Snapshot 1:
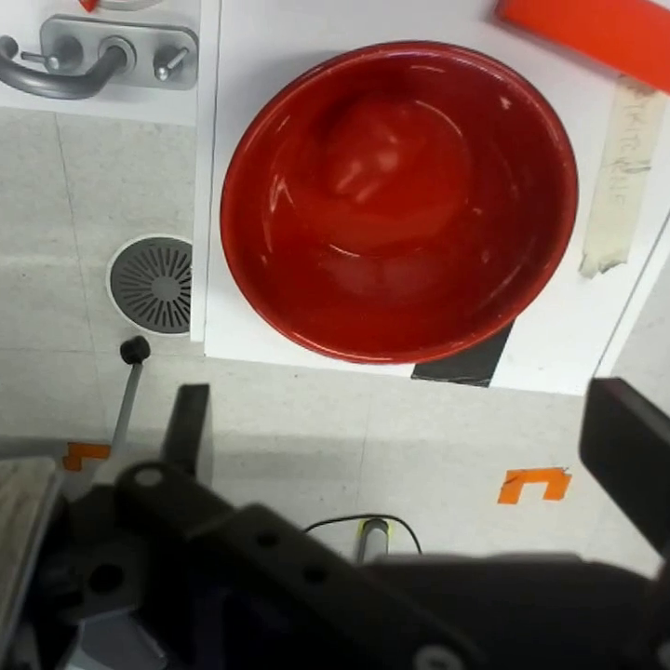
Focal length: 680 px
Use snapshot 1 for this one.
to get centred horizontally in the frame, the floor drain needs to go right.
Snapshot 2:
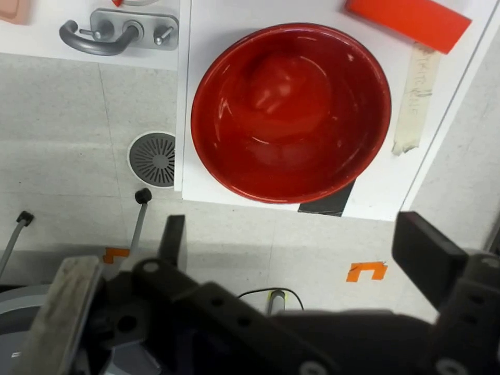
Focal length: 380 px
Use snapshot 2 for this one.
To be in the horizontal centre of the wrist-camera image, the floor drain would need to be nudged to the right.
